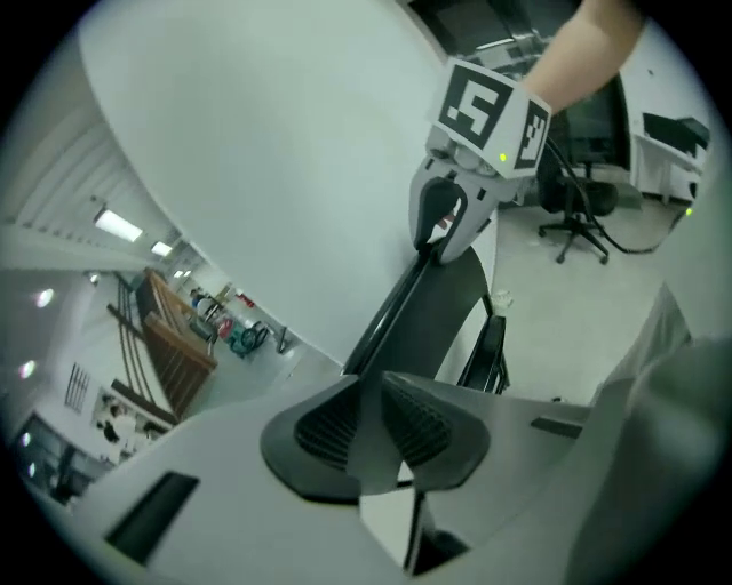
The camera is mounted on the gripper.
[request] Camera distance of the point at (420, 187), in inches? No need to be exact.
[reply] 7
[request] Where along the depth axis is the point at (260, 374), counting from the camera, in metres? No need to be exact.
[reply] 1.39
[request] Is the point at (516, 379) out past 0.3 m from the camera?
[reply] yes
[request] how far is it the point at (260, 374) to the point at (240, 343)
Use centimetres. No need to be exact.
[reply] 54
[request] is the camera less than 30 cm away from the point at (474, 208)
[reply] yes
